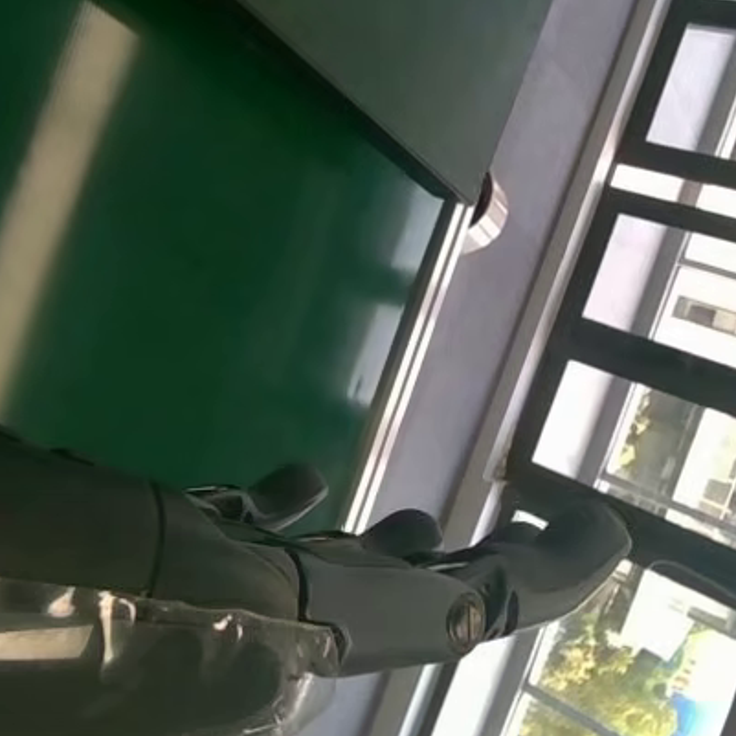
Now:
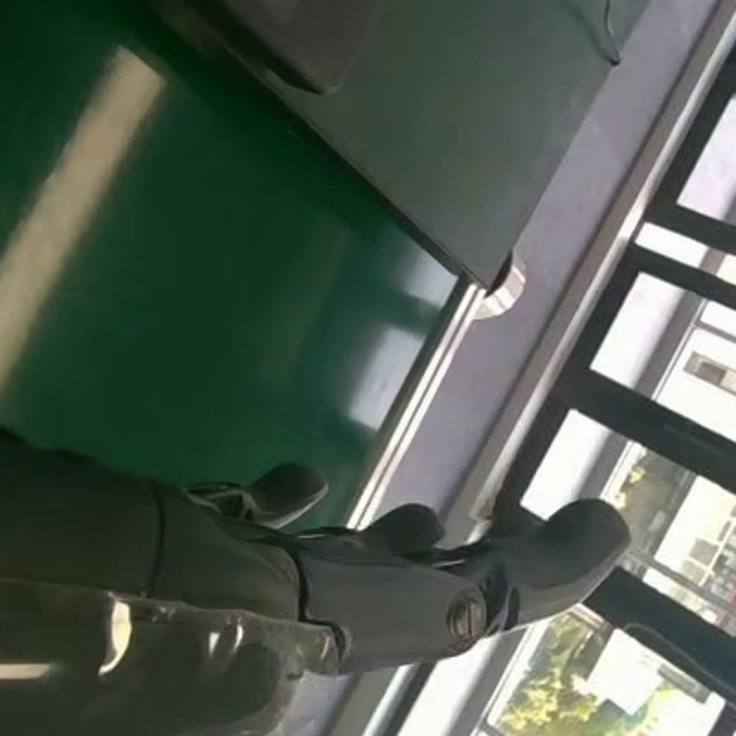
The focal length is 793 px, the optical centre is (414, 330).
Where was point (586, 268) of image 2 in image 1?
[565, 218]
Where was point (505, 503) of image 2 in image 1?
[517, 462]
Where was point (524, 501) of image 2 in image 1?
[535, 458]
